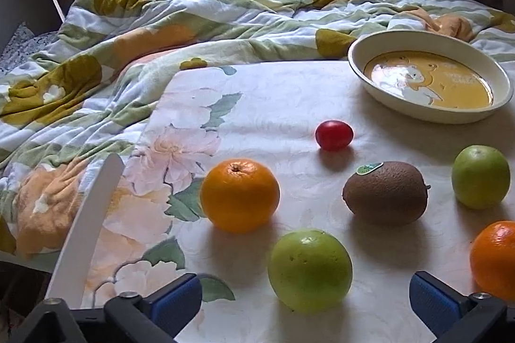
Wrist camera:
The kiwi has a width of 63 mm.
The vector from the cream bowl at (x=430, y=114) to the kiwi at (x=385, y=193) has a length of 124 mm.
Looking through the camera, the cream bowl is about 315 mm away.
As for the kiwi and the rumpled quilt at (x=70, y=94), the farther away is the rumpled quilt.
